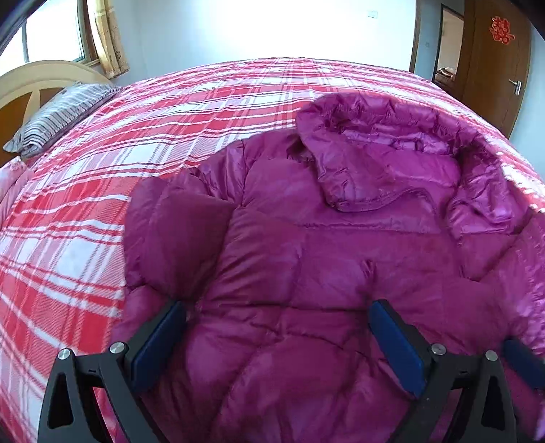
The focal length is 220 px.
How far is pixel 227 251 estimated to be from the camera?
11.3cm

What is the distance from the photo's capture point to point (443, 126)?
174mm

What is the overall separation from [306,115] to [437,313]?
0.557 ft

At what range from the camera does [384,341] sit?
8.0 centimetres

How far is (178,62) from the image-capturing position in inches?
59.08

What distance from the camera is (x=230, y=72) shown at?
596mm

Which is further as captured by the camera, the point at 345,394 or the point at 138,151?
the point at 138,151

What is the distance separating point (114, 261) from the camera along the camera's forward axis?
0.15m

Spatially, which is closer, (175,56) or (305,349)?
(305,349)

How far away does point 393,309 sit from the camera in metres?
0.09

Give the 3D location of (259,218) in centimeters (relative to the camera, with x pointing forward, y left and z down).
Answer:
(12.7, 0.7, -0.2)

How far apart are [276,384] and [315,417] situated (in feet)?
0.07

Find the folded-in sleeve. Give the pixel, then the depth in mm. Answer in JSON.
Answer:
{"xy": [176, 240], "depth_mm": 111}

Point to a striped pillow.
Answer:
[58,121]

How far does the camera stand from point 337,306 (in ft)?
0.32

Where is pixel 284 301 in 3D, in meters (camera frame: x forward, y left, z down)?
(0.100, -0.006, 0.038)

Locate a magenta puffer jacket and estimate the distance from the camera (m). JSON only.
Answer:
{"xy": [331, 240], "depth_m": 0.121}

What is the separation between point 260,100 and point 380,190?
310mm

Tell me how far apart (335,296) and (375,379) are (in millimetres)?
46

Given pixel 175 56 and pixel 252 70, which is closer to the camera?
pixel 252 70

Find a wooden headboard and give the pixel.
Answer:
(25, 85)
